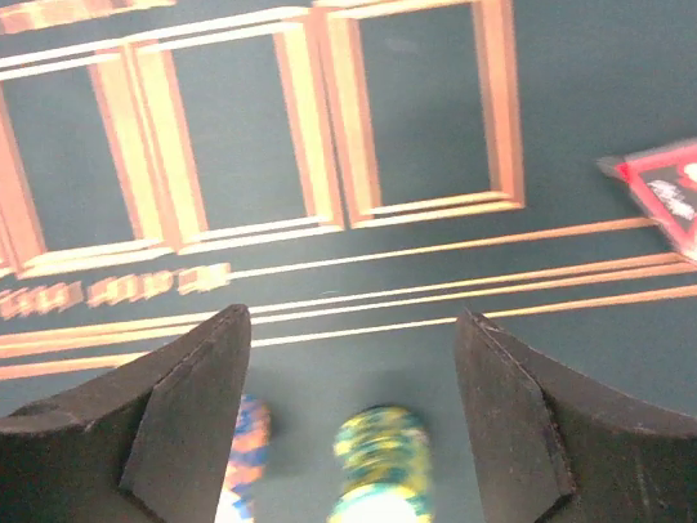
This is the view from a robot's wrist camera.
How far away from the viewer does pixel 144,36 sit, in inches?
9.4 in
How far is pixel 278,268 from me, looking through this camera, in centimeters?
26.5 cm
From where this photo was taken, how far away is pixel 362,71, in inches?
9.3 in
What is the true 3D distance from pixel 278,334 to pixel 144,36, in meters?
0.161 m
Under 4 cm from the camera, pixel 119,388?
No
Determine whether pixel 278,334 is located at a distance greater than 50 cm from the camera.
No
